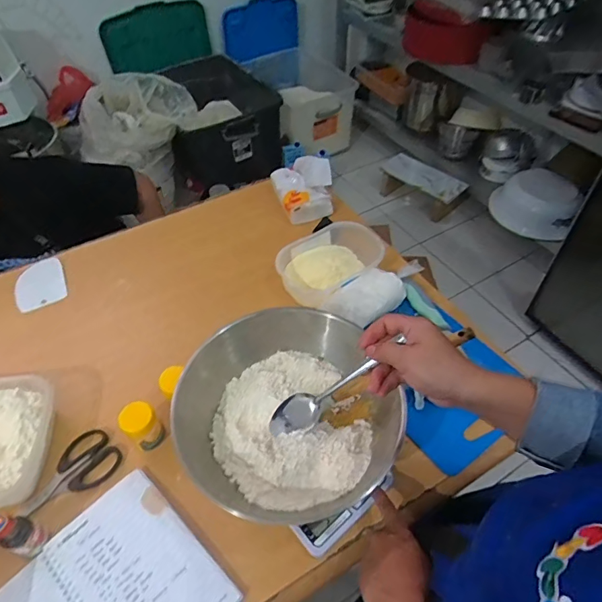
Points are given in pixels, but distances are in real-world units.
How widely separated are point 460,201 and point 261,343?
1706mm

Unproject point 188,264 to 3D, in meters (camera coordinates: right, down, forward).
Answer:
(-0.210, -0.067, 0.840)

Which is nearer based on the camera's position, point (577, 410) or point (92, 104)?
point (577, 410)

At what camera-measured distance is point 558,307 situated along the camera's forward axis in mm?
1748

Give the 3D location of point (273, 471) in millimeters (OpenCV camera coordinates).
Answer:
(-32, 193, 511)

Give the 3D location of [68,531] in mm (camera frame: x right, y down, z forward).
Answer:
(-284, 281, 550)

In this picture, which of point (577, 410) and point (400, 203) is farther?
point (400, 203)

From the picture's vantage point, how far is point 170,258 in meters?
0.856

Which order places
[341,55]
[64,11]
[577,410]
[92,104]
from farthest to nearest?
[341,55] > [64,11] > [92,104] > [577,410]

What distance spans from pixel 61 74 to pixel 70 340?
150.3 cm

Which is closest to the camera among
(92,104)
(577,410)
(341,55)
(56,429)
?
(577,410)

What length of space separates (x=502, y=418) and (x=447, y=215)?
1799 mm

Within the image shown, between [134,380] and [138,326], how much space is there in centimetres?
10.7

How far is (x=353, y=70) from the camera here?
2.372 meters

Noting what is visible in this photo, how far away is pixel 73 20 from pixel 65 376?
1.803m

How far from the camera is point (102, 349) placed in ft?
2.421

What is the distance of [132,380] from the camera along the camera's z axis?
0.692 m

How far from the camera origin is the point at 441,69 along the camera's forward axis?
6.687 feet

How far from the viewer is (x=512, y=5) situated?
1.694m

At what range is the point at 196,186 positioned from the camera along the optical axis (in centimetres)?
202.5

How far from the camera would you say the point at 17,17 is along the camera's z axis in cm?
180.8

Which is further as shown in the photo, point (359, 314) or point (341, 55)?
point (341, 55)

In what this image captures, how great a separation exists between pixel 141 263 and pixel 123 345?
0.592 ft
